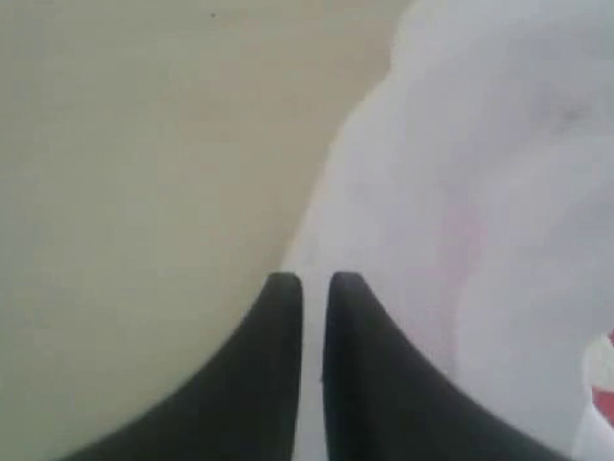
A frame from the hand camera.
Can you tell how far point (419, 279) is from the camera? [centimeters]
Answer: I'd say 22.4 centimeters.
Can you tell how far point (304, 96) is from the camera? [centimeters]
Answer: I'd say 25.7 centimeters.
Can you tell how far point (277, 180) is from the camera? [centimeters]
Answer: I'd say 24.0 centimeters.
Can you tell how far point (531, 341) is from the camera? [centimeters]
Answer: I'd say 21.5 centimeters.
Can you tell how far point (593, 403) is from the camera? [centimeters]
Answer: I'd say 21.3 centimeters.
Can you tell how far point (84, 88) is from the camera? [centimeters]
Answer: I'd say 25.2 centimeters.
